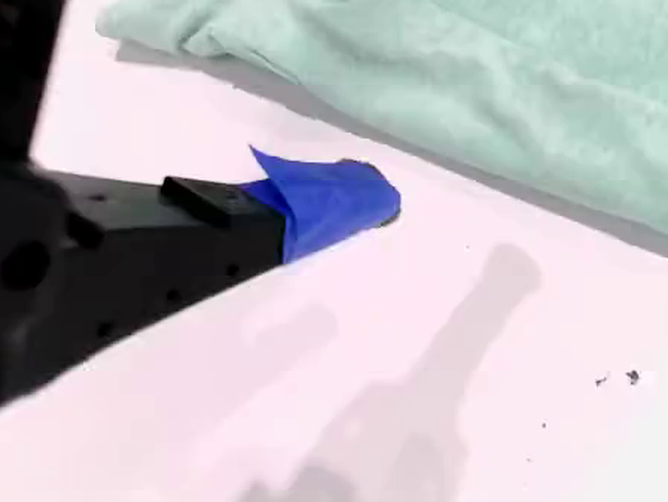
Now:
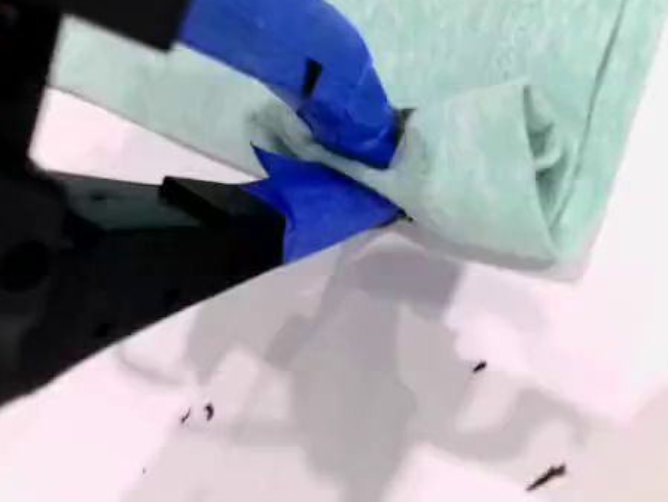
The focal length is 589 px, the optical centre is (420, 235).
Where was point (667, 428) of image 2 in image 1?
out of view
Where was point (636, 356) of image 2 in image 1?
out of view
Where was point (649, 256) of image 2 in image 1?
out of view
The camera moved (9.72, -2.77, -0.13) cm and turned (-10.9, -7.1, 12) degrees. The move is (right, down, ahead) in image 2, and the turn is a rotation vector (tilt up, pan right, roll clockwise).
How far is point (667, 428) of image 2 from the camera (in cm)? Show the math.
In image 1: out of view, so can't triangulate
Depth ≈ 6.9 cm
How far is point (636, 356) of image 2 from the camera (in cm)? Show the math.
In image 1: out of view, so can't triangulate
Depth ≈ 7.2 cm
